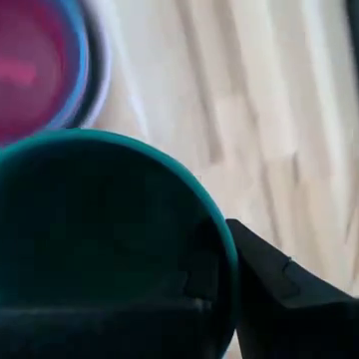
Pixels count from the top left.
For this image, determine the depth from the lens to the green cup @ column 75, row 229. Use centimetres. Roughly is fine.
14 centimetres.
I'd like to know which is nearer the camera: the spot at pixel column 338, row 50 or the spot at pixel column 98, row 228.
The spot at pixel column 98, row 228.
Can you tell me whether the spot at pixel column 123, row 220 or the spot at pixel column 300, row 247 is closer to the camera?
The spot at pixel column 123, row 220.
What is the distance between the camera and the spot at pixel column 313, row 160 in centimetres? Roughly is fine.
37 centimetres.
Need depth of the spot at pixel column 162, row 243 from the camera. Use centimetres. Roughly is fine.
14 centimetres.
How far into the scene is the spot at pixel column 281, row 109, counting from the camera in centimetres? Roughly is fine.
36 centimetres.
